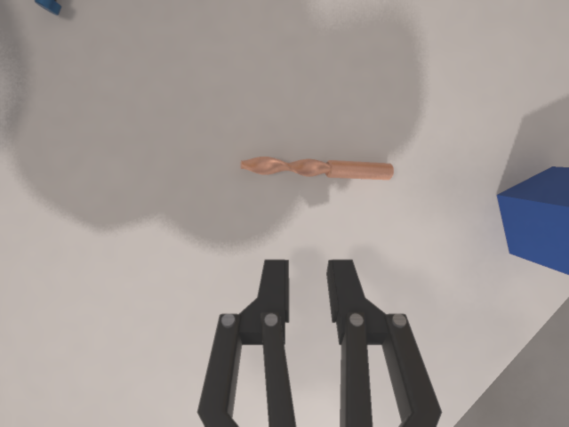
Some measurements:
Would you say the block is left or right of the gripper? Tell me briefly.
Answer:
Confirmed: right.
To center the gripper on the point at (127, 222), go left or right? Answer in a sentence.
Answer:
I'm going with left.
How far should I advance the hand so its fingertips are level with the block? Roughly is fine. Tell me briefly.
Answer:
About 3 cm.
Robot, is the drill bit under 6 cm from your finger tips?
Answer:
Yep.
Is the point at (492, 294) less than 30 cm from the gripper's fingertips?
Answer:
Yep.
